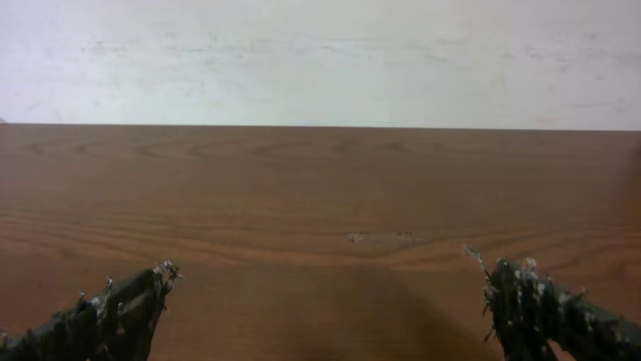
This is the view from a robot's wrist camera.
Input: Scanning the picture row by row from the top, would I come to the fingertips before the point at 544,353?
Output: yes
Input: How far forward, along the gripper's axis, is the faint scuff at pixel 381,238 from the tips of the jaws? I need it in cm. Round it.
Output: about 23cm
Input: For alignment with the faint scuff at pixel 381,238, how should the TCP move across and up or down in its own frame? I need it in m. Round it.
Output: right by 0.07m, then down by 0.14m
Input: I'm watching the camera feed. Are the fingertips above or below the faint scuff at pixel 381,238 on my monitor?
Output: below
